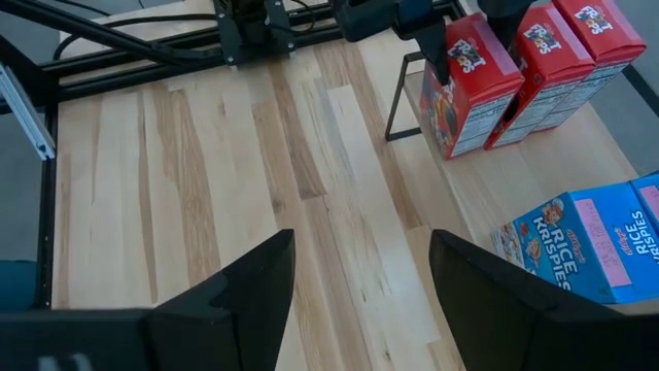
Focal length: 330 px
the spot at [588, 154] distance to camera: 36cm
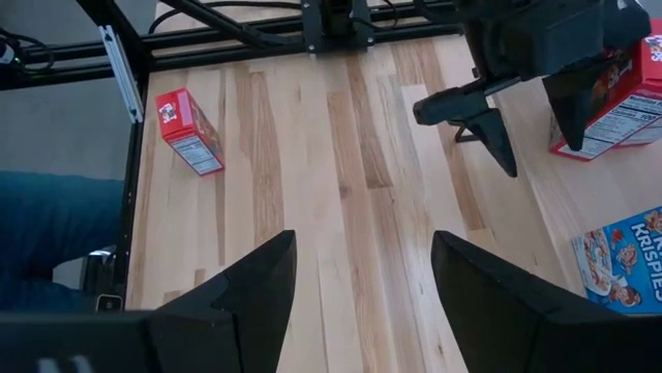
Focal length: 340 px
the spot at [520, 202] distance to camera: 50cm
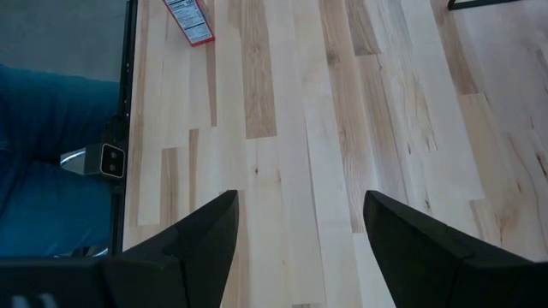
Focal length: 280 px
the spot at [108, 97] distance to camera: 44cm
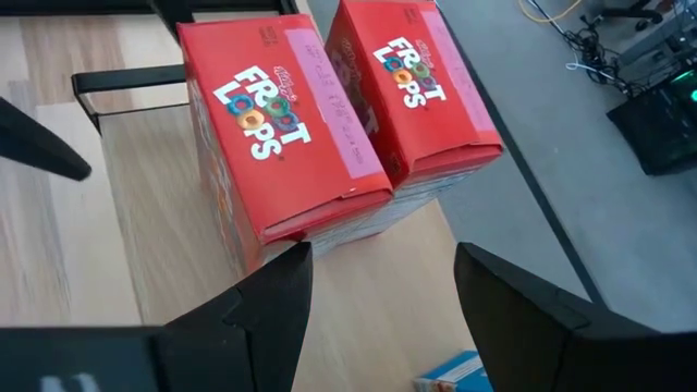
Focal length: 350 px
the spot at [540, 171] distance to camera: 175cm
